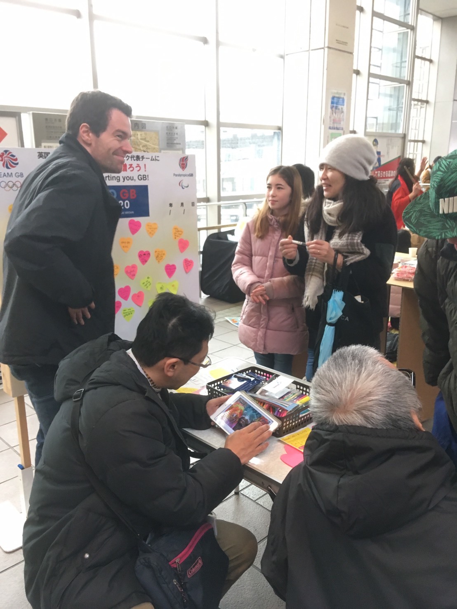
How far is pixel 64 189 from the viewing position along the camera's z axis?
1.54m

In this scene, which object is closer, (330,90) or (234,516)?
(234,516)

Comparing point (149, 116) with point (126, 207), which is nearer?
point (126, 207)

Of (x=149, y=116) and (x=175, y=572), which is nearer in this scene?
(x=175, y=572)

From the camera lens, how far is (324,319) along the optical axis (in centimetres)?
207

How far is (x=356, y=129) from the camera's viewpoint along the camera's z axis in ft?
23.2

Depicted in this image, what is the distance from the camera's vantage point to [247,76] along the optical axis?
18.7ft

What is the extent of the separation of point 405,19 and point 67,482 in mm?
8689

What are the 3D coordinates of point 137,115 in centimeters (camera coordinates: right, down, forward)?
(-91, -190, 468)

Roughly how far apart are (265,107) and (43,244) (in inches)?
207

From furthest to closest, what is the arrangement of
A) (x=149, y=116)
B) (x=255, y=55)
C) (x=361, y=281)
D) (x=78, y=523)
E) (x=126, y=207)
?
1. (x=255, y=55)
2. (x=149, y=116)
3. (x=126, y=207)
4. (x=361, y=281)
5. (x=78, y=523)

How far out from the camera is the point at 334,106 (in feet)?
19.4

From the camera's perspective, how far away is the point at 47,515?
1112 millimetres

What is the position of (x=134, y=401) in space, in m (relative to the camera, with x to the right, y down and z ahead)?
(-0.22, 0.23, 1.10)

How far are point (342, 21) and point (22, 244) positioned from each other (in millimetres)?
5680

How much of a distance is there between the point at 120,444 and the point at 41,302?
78 centimetres

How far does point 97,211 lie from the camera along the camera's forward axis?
65.7 inches

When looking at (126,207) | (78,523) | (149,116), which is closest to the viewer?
(78,523)

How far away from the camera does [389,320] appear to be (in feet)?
11.3

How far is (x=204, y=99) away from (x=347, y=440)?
17.2ft

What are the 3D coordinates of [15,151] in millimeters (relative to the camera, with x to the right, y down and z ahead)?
(-891, -641, 1958)

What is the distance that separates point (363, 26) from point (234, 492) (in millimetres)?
6928

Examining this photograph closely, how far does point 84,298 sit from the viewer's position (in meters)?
1.62
